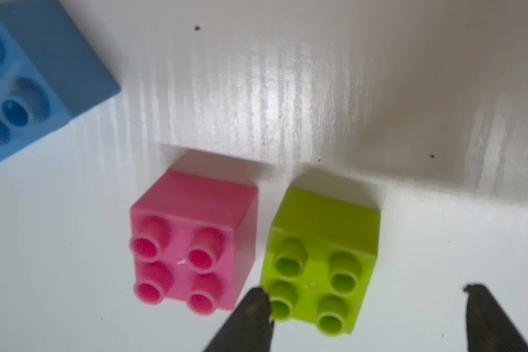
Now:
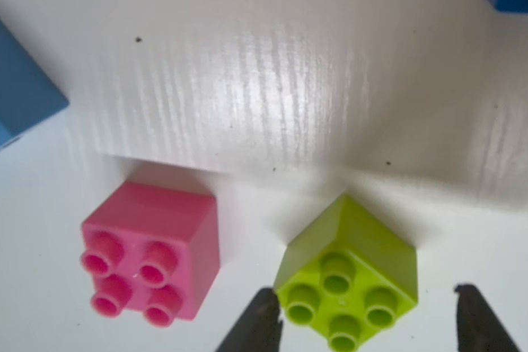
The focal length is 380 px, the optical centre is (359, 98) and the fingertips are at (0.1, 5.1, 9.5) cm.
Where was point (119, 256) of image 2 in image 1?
[166, 242]
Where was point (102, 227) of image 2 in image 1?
[152, 212]
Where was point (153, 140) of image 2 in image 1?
[201, 128]
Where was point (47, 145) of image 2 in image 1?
[94, 131]
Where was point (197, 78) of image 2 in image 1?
[252, 67]
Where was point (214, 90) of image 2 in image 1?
[268, 79]
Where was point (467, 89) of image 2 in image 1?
[512, 83]
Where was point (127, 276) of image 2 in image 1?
[171, 263]
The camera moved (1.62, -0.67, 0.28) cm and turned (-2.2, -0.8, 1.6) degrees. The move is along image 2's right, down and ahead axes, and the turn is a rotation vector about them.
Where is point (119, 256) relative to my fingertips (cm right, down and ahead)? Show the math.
In image 1: (166, 242)
Lens distortion: small
With the camera's turn undone = (166, 242) rotated by (2.2, 0.8, -1.6) degrees = (179, 230)
Parallax in x = 179 - 119 = 60 px
Pixels from centre = 179 - 359 = -180 px
Depth = (focal length · move right - pixels from centre · move ahead) / parallax = (380 · 1.62 - (-180) · 0.28) / 60 = (615.6 - (-50.4)) / 60 = 666 / 60 = 11.1 cm
Right of the camera ≈ -7.0 cm
Down from the camera ≈ 4.3 cm
Offset = (right, down, depth) - fingertips = (-7.0, 4.3, 11.1) - (0.1, 5.1, 9.5) = (-7.1, -0.8, 1.6) cm
Between the fingers? no
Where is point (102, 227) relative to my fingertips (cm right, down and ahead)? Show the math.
In image 1: (152, 212)
Lens distortion: small
With the camera's turn undone = (152, 212) rotated by (2.2, 0.8, -1.6) degrees = (164, 201)
Parallax in x = 164 - 102 = 62 px
Pixels from centre = 164 - 359 = -195 px
Depth = (focal length · move right - pixels from centre · move ahead) / parallax = (380 · 1.62 - (-195) · 0.28) / 62 = (615.6 - (-54.6)) / 62 = 670.2 / 62 = 10.8 cm
Right of the camera ≈ -7.3 cm
Down from the camera ≈ 3.4 cm
Offset = (right, down, depth) - fingertips = (-7.3, 3.4, 10.8) - (0.1, 5.1, 9.5) = (-7.4, -1.7, 1.3) cm
Between the fingers? no
